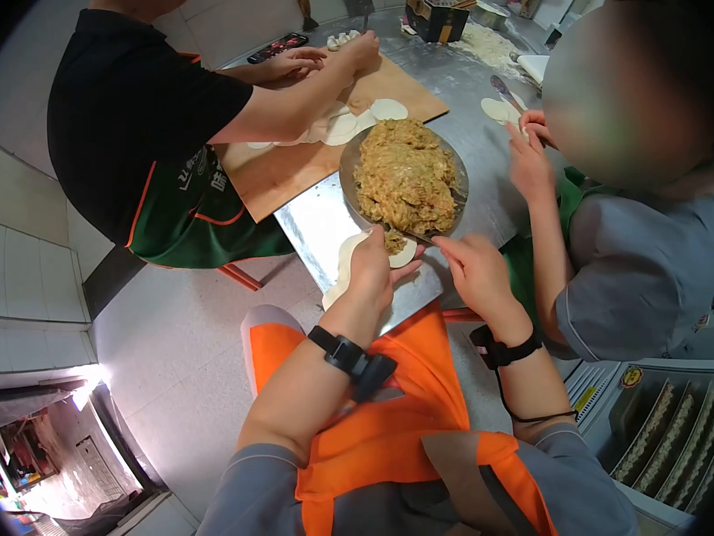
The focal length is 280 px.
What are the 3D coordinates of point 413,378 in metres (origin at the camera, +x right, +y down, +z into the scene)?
(0.105, 0.204, 0.471)

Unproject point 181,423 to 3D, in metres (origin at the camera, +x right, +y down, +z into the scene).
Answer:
(-0.795, 0.698, 0.906)

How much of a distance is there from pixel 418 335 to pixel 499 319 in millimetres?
231

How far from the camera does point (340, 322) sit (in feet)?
1.065

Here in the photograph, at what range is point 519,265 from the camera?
525mm

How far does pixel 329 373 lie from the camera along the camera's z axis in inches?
11.72

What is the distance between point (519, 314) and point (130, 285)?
1.534 metres

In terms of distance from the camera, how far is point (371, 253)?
13.89 inches

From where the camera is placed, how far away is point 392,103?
50.3 cm

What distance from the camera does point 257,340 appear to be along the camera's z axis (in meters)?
0.585

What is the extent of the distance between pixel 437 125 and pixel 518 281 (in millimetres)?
373

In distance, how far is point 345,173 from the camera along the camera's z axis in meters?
0.441

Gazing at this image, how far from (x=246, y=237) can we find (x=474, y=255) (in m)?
0.457

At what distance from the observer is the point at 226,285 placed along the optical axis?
106.4 cm

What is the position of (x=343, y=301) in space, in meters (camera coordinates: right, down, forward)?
(-0.016, 0.041, 0.336)

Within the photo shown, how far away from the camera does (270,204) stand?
1.532ft

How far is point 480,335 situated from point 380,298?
0.580ft
